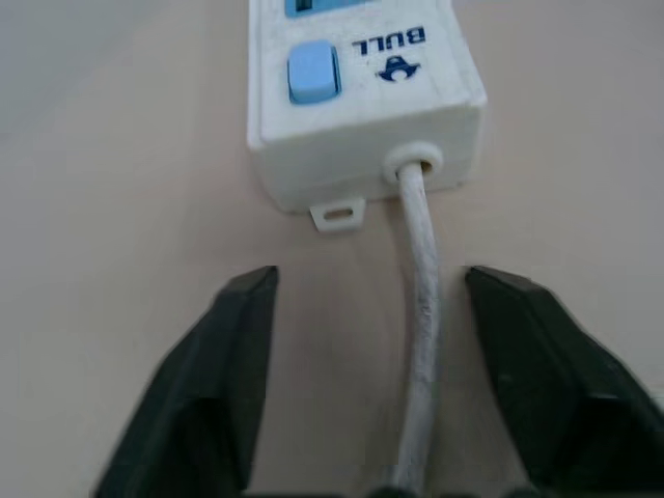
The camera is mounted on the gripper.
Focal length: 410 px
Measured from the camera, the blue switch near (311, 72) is 103 mm away.
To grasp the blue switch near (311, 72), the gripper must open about 12 mm.
